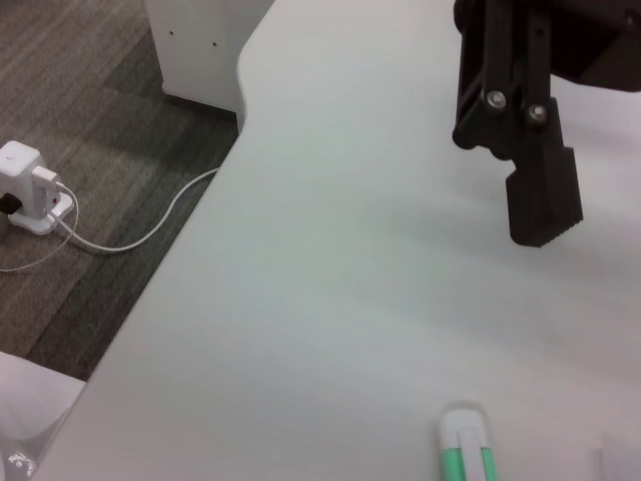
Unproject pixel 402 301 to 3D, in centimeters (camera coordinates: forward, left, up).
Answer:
(22.6, -2.8, -2.2)

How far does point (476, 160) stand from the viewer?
27.4 centimetres

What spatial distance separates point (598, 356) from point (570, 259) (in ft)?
0.139

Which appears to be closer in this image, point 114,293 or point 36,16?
point 114,293

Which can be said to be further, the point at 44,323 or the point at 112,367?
the point at 44,323

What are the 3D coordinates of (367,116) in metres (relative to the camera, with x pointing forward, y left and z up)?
(0.288, -0.019, 0.060)

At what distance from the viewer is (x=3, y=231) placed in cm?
113.9

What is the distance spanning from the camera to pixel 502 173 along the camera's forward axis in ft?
0.883

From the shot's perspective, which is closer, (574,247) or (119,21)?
(574,247)

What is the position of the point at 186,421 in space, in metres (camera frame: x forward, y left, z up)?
(0.195, 0.045, -0.057)

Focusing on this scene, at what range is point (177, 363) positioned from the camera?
0.207 metres

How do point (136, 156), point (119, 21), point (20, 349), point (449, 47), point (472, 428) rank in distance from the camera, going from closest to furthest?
point (472, 428)
point (449, 47)
point (20, 349)
point (136, 156)
point (119, 21)

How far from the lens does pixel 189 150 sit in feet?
4.147

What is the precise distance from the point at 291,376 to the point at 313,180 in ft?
0.298

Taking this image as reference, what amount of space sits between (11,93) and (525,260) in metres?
1.402

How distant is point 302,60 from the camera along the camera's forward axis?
31.2cm

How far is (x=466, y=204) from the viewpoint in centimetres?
25.7

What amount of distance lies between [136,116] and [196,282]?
46.70 inches

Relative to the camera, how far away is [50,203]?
1.124m

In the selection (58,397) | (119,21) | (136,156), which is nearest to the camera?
(58,397)

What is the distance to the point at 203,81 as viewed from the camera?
123.6 centimetres

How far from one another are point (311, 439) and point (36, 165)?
1030 mm
